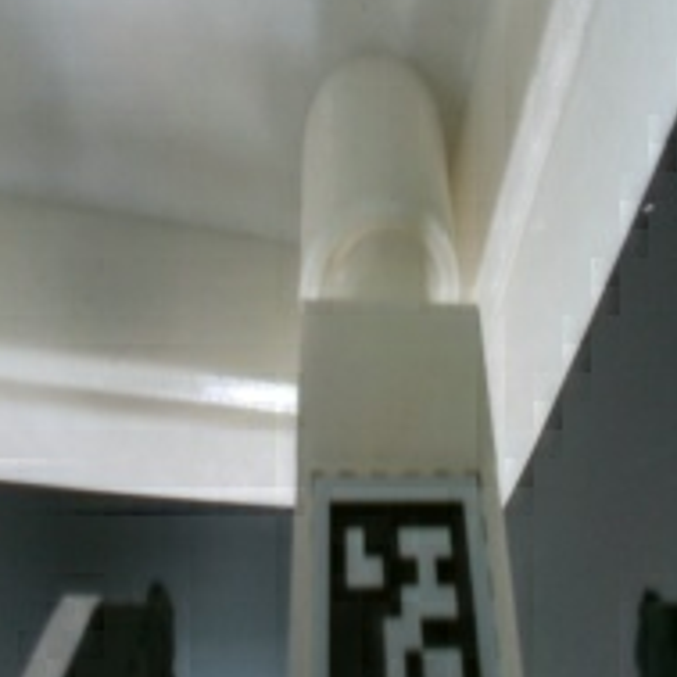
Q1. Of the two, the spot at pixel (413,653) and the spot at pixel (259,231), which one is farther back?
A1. The spot at pixel (259,231) is further.

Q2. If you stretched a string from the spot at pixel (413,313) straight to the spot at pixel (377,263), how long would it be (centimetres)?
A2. approx 1.3 cm

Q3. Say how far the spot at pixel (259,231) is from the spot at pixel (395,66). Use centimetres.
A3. Best guess: 4.4 cm.

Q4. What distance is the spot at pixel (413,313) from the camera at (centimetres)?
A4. Depth: 9.6 cm.

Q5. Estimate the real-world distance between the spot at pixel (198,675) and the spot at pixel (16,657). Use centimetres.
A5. 8.0 cm or so.

